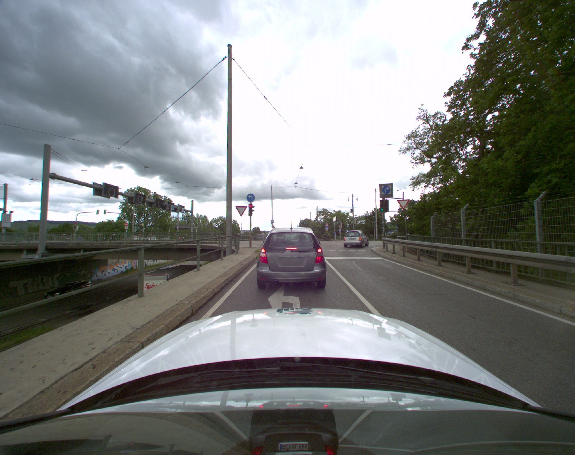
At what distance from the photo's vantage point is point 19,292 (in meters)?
26.6

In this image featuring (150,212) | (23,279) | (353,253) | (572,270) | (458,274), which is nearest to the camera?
(572,270)

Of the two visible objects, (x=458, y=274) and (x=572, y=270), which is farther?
(x=458, y=274)

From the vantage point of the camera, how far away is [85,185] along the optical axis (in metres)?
19.9

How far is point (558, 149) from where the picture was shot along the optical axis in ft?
24.1

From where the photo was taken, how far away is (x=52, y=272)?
30.4m

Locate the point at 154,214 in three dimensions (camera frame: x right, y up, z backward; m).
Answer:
(-46.50, 3.75, -72.84)

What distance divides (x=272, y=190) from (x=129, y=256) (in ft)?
105

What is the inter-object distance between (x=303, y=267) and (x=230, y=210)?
7.76m

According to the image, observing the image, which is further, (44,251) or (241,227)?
(241,227)

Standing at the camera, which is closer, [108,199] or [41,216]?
[41,216]

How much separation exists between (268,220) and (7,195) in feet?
155

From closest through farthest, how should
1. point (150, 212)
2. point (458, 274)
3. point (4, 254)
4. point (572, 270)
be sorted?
point (572, 270) < point (458, 274) < point (4, 254) < point (150, 212)

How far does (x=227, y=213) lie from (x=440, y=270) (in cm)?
982

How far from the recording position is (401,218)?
46236 mm

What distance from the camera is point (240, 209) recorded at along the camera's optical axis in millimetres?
15295

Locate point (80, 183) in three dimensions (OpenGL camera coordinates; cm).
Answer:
(-1911, 379, -1946)

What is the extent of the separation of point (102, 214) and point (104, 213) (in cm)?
40

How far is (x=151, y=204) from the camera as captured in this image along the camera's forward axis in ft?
98.4

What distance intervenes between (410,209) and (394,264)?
8597 millimetres

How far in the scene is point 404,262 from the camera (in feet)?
29.9

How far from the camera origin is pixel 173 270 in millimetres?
22454

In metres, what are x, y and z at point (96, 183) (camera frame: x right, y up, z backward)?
(-19.57, 4.21, -21.61)
